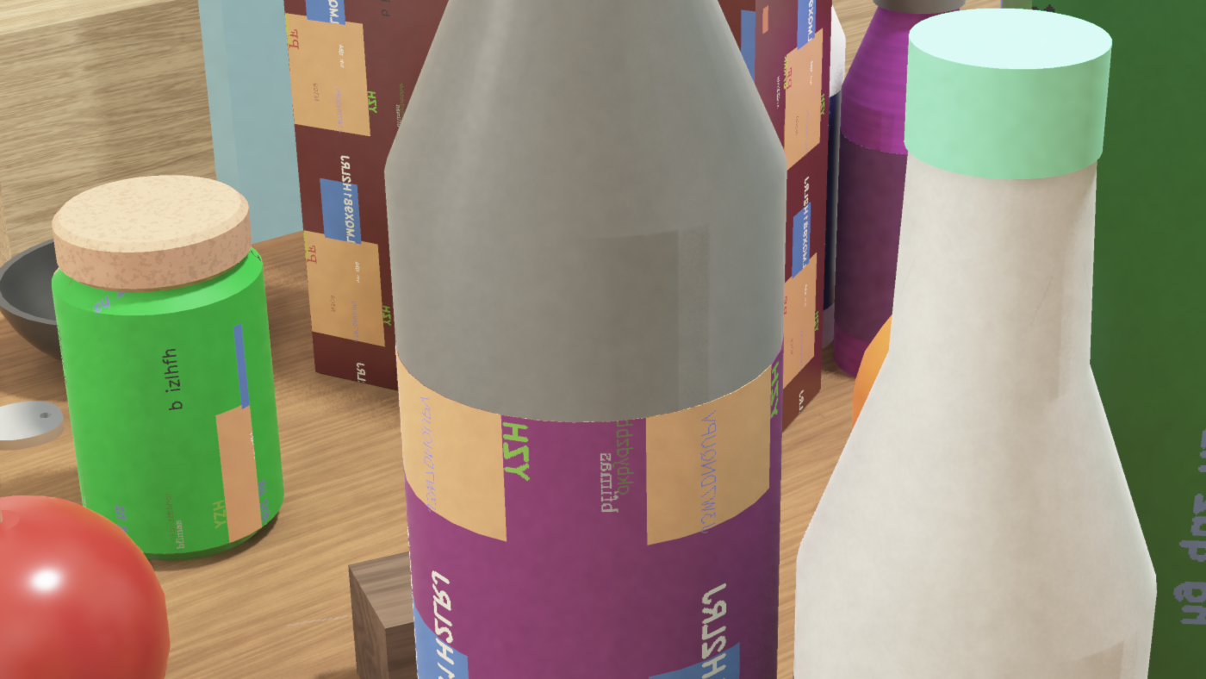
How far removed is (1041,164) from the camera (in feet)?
1.026

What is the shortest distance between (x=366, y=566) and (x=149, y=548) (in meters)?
0.093

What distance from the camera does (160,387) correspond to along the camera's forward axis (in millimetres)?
600

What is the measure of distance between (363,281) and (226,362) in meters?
0.116

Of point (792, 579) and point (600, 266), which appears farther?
point (792, 579)

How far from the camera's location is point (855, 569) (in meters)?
0.342

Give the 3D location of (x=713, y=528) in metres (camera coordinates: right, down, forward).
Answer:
(0.021, 0.036, 0.403)

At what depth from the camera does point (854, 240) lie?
2.336ft

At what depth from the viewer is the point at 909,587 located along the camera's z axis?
0.336m

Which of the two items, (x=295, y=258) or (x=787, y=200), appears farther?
(x=295, y=258)

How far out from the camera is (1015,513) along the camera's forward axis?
13.00 inches

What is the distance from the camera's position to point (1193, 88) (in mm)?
368

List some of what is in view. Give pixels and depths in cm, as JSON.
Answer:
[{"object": "jar", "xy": [168, 363], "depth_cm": 59.8}]

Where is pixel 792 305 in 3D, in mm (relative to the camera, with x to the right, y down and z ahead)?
(61, -11, 683)

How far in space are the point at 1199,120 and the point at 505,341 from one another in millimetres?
128

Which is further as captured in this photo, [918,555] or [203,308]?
[203,308]

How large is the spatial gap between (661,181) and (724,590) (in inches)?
3.42

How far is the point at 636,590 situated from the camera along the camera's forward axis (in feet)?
1.314
